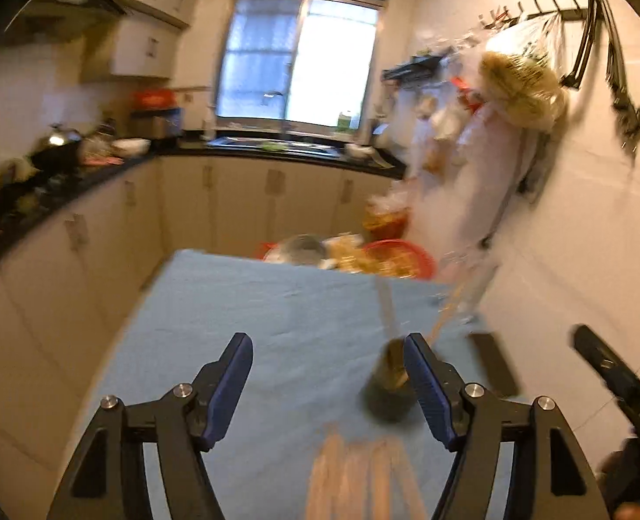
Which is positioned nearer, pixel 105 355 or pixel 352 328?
pixel 352 328

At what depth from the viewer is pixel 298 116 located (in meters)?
1.812

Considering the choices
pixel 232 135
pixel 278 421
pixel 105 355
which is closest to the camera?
pixel 278 421

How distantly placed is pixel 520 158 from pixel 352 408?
28.34 inches

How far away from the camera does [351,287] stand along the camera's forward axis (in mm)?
555

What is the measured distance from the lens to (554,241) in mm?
438

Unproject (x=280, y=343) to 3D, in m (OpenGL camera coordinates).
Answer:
(-0.062, -0.130, -0.401)

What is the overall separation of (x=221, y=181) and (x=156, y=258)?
0.651 meters

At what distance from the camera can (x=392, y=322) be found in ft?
1.597

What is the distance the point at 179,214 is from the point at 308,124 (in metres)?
1.122

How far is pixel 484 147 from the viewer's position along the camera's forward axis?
0.590 meters

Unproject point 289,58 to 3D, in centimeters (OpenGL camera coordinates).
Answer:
(-23.7, 150.4, -157.8)

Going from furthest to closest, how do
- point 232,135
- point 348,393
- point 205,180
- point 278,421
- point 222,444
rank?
point 232,135
point 205,180
point 348,393
point 278,421
point 222,444

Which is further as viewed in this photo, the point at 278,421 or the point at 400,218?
the point at 400,218

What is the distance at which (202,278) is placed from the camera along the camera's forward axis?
0.494m

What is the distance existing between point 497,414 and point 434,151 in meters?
1.135

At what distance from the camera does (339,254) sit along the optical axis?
2.969 ft

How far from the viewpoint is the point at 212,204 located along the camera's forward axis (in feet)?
4.844

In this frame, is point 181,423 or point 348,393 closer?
point 181,423

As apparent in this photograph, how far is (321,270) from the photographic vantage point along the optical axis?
0.593 m

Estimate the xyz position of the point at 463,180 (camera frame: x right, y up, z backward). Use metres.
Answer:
(0.519, 0.294, -0.850)

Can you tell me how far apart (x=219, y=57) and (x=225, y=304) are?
6.467 ft

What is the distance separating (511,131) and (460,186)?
13.42 inches
